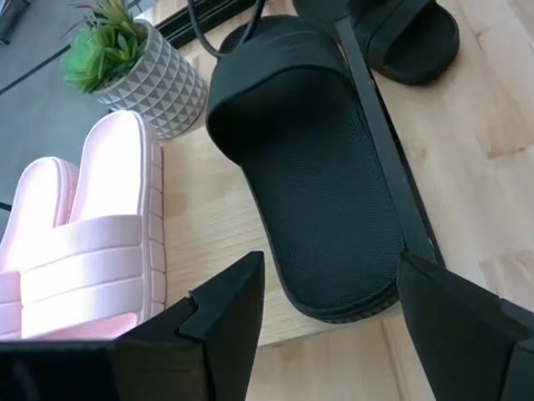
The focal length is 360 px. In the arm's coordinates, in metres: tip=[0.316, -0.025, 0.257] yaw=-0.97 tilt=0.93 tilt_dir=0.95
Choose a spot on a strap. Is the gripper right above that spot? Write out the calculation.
Strap: pixel (292, 46)
Going straight down, the gripper lands at: (432, 353)
Error right in the picture: about -0.036 m
Error up in the picture: about 0.172 m
Picture right, in the arm's axes = (cos(yaw), sin(yaw)) = (cos(-0.97), sin(-0.97)) = (0.565, -0.825)
Picture up, in the arm's axes = (-sin(yaw), cos(yaw)) = (0.825, 0.565)
Move = error right * picture right + error up * picture up = -0.036 * (0.565, -0.825) + 0.172 * (0.825, 0.565) = (0.122, 0.127) m
Goal = tip + move = (0.316, -0.025) + (0.122, 0.127) = (0.438, 0.102) m
Distance to move = sqrt(0.122^2 + 0.127^2) = 0.176 m
Lined up (within 0.02 m)? 0.176 >= 0.02, so no
